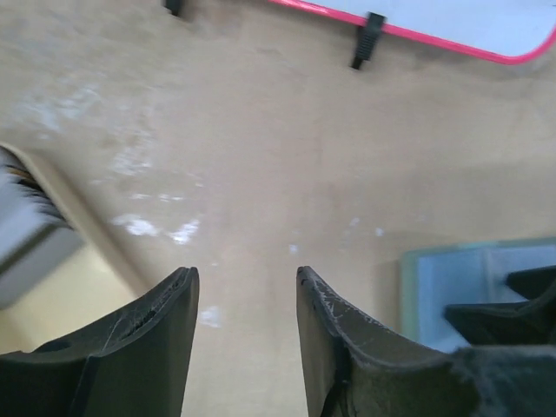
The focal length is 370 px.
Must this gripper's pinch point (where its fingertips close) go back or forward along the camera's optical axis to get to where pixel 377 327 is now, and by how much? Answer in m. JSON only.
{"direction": "back", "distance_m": 0.061}

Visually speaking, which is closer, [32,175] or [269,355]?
[32,175]

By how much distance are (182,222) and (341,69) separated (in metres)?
0.18

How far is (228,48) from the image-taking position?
0.30 meters

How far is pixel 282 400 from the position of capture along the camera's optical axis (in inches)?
11.55

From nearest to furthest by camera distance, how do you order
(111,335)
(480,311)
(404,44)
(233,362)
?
1. (111,335)
2. (480,311)
3. (233,362)
4. (404,44)

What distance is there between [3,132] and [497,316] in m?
0.38

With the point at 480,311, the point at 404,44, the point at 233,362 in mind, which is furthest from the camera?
the point at 404,44

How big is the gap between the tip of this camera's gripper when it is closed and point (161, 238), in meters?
0.17

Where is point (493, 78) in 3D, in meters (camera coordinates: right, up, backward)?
(0.180, 0.109, -0.317)

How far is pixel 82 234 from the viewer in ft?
0.81

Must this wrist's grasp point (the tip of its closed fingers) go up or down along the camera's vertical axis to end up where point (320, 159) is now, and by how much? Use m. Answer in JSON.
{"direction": "up", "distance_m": 0.066}

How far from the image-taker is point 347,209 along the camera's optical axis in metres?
0.30

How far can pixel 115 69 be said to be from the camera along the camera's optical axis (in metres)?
0.30

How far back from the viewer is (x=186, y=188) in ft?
0.97

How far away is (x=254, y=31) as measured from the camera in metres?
0.30

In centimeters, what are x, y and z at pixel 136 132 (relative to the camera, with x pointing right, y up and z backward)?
(-11.3, 6.1, -29.5)

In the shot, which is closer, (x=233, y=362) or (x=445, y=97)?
(x=233, y=362)

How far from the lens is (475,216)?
1.019ft

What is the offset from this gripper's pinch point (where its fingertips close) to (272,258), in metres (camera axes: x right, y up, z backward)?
(0.008, -0.013, -0.150)

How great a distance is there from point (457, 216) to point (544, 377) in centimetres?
30.5

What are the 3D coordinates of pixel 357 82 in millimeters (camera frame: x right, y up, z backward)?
(65, 103, -309)

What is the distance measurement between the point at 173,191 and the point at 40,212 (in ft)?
0.31

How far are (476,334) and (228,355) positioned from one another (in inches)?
7.08

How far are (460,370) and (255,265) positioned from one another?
26.6 cm

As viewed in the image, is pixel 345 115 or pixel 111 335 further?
pixel 345 115

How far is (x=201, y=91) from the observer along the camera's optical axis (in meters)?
0.30
